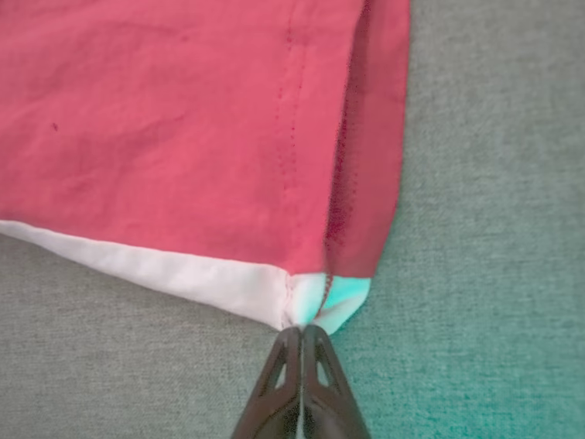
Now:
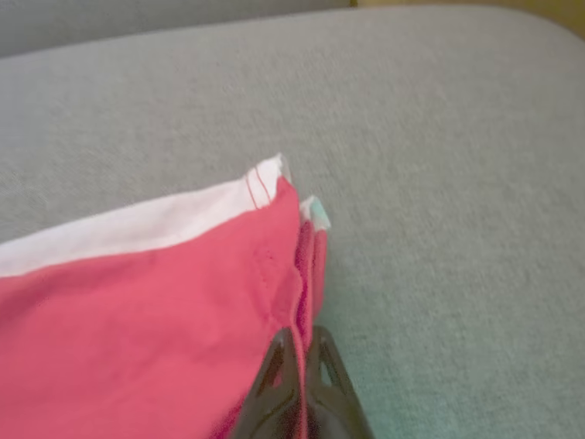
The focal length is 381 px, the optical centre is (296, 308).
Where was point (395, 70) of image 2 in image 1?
out of view
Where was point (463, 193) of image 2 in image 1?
out of view
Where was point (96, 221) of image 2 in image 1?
out of view
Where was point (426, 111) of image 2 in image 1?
out of view
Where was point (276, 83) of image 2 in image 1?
out of view
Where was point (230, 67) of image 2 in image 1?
out of view
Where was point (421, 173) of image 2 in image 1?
out of view
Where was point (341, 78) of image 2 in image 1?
out of view
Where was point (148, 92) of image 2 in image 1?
out of view
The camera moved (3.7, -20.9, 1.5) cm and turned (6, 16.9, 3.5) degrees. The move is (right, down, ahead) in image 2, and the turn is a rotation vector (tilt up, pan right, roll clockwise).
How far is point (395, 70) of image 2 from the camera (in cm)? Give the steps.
Same point in image 1: out of view, so can't triangulate
Estimated depth ≈ 22.1 cm
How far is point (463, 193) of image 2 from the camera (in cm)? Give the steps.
Same point in image 1: out of view, so can't triangulate
Estimated depth ≈ 18.2 cm
